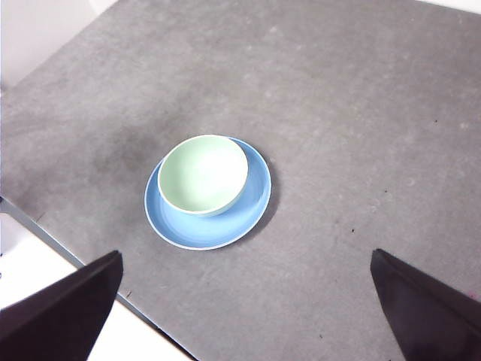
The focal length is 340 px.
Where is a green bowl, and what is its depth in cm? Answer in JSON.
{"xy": [203, 173], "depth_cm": 54.2}
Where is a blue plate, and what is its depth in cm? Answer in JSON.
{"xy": [188, 231], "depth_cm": 50.9}
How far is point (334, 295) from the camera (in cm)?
44.2
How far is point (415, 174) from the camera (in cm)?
50.7
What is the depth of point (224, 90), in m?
0.646
